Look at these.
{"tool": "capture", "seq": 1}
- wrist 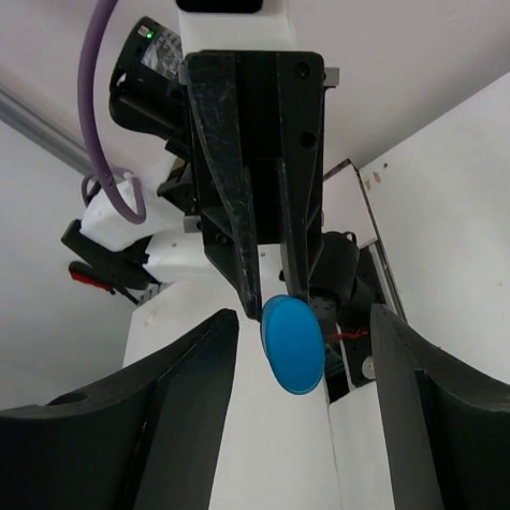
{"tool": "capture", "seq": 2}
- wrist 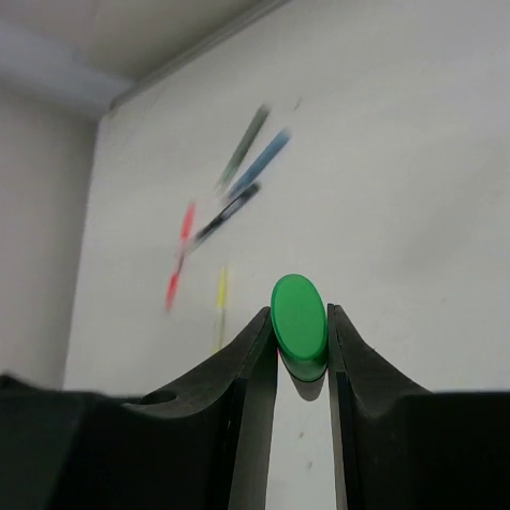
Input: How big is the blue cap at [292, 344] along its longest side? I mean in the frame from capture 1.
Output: about 2.8 centimetres
